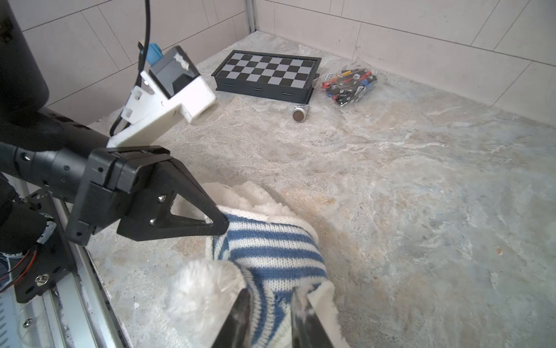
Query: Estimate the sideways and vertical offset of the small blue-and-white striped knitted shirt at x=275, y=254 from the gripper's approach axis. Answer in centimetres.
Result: 0.8 cm to the right / 3.5 cm down.
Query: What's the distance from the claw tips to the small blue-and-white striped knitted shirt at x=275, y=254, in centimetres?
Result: 7.3 cm.
